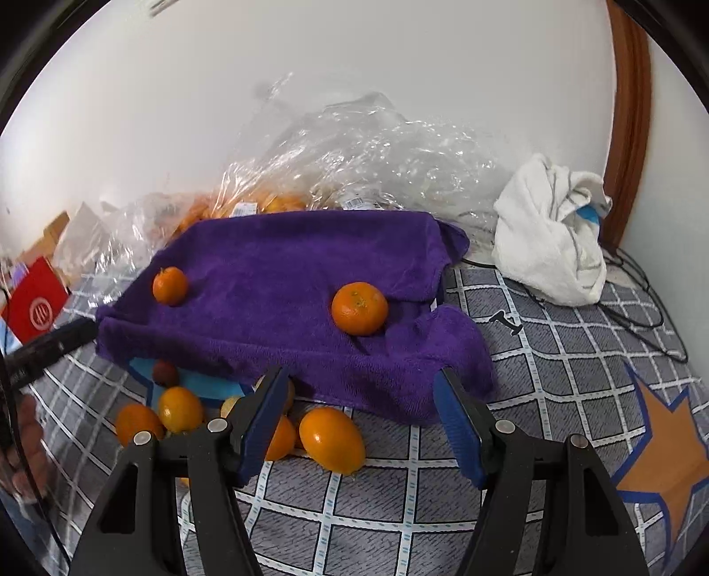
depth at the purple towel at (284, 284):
0.265 meters
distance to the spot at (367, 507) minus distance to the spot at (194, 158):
-0.291 meters
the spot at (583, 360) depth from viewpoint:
0.164 meters
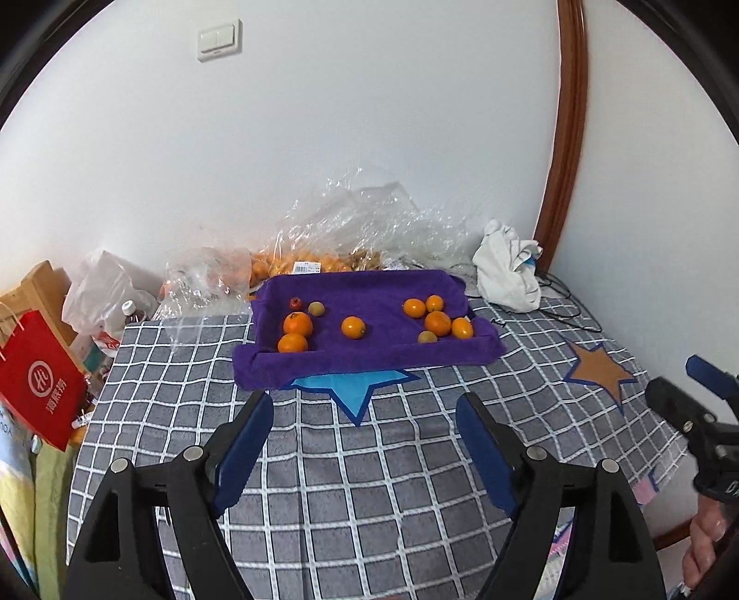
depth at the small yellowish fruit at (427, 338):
0.399 meters
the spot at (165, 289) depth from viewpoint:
0.426 meters
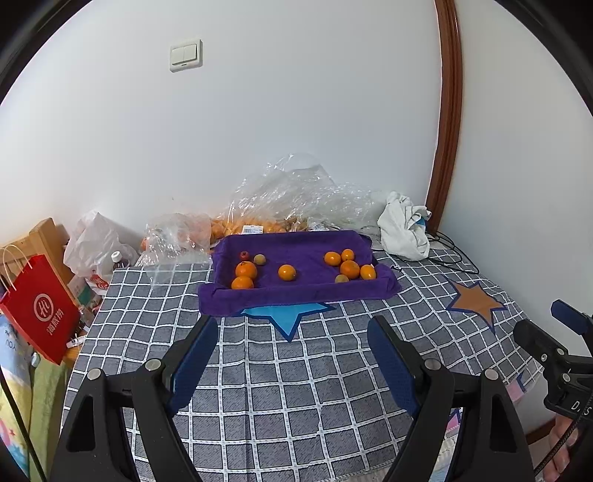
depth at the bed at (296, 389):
0.266 meters
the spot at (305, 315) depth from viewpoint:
0.387 meters
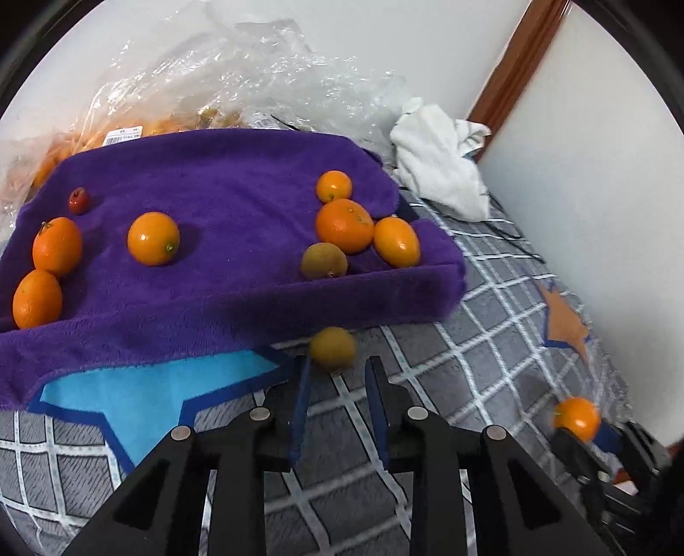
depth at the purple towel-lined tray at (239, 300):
0.105 meters
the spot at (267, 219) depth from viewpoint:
0.188 meters
